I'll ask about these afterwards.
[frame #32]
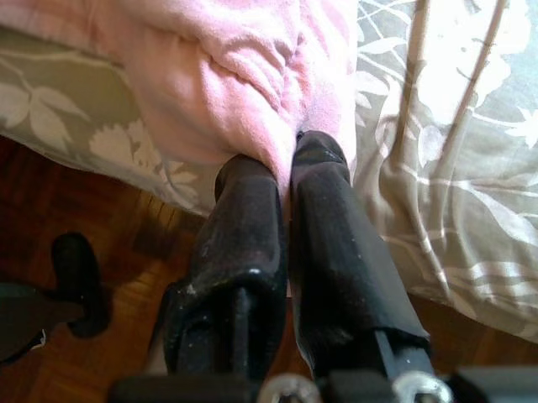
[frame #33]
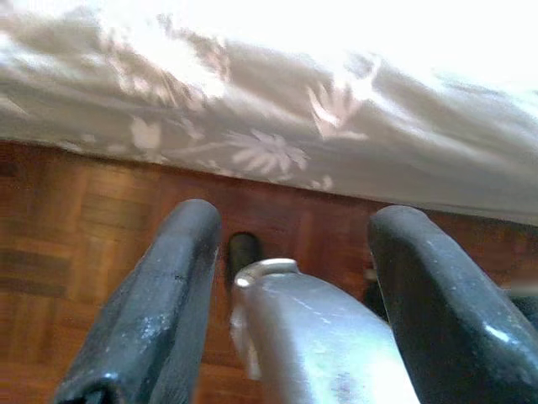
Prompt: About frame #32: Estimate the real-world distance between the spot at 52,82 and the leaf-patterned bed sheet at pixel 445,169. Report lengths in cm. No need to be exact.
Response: Approx. 30 cm.

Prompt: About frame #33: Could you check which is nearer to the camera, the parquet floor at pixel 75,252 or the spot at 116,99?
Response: The spot at 116,99.

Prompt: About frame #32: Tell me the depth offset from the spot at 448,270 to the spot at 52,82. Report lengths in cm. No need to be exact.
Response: Approx. -4 cm.

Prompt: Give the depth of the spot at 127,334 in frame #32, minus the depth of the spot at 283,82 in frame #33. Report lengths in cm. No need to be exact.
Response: 43 cm.

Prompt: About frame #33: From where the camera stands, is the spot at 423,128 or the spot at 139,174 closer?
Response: The spot at 423,128.

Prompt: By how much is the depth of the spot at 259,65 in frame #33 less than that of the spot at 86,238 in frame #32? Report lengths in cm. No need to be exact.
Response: 43 cm.

